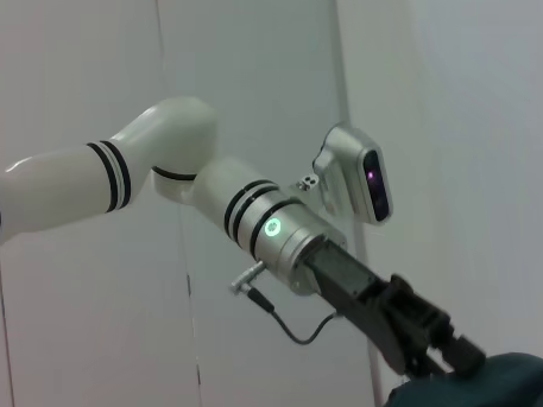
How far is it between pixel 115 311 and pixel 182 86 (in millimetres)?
500

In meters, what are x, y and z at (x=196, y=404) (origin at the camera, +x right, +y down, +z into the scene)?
(-0.158, 0.429, 1.567)

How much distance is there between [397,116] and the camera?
1.24 metres

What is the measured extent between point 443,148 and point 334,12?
23.00 inches

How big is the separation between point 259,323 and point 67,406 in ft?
1.43

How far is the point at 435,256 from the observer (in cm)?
116.7

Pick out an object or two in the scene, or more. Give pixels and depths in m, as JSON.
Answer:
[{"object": "white panelled wall", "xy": [463, 78], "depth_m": 1.004}]

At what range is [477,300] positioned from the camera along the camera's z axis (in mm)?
1054

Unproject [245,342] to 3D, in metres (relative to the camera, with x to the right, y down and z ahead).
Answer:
(-0.055, 0.299, 1.560)

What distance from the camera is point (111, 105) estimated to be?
5.090ft

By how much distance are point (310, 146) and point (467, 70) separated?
596 mm

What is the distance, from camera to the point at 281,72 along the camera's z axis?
1.55 meters

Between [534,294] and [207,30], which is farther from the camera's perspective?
[207,30]

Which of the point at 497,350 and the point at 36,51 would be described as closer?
the point at 497,350

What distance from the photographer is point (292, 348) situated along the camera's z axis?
1.56 m

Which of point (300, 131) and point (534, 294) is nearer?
point (534, 294)

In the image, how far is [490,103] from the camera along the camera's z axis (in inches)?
37.34

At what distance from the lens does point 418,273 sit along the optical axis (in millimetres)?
1237
